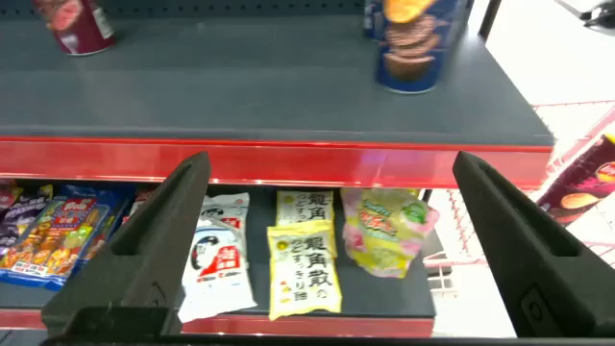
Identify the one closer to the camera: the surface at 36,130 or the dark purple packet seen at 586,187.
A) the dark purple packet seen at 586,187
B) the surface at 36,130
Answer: B
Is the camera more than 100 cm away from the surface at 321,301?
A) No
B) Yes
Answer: A
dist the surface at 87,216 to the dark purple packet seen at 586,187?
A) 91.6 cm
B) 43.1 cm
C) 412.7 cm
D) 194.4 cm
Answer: A
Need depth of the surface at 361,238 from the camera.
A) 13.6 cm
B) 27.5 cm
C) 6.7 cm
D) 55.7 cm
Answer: D
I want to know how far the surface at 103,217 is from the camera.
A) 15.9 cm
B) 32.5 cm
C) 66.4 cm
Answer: C
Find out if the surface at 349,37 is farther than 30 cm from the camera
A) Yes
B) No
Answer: A
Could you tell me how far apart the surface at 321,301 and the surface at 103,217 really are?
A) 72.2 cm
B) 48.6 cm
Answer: B
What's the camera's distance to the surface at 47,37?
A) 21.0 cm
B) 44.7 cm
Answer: B
